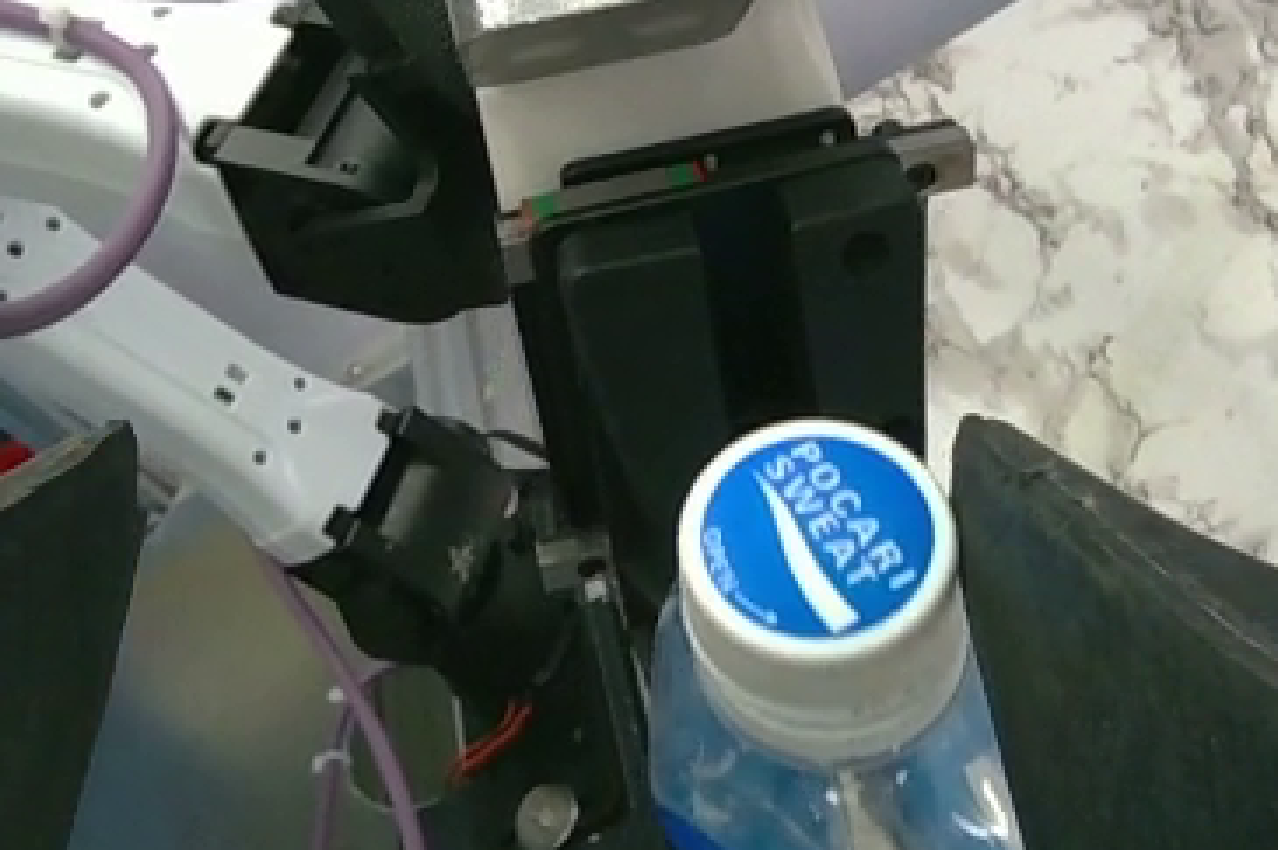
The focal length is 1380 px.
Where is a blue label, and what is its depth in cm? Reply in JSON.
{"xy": [817, 529], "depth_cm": 14.8}
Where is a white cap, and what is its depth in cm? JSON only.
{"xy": [828, 624], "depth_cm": 14.2}
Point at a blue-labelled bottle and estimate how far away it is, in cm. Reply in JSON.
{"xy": [828, 764], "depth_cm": 15.8}
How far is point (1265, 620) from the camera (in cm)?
8.8
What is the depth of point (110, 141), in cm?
36.3
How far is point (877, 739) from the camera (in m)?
0.15
